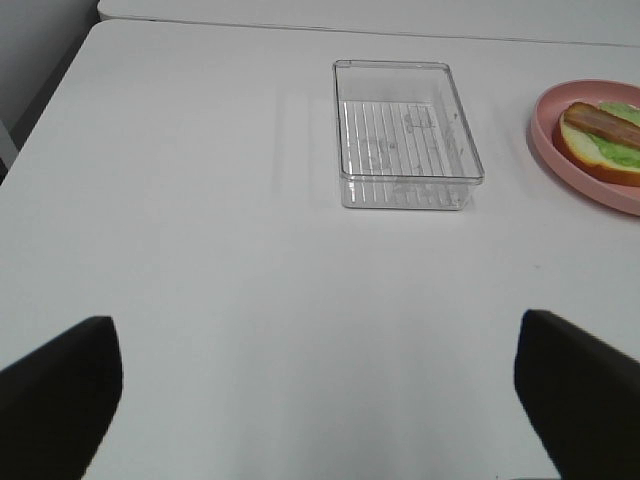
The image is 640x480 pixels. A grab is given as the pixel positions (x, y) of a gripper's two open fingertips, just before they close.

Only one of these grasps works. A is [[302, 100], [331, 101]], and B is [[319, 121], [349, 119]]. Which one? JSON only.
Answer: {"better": "B", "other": "finger_hits_object"}

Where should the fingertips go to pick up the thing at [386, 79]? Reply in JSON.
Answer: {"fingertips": [[432, 143], [482, 148]]}

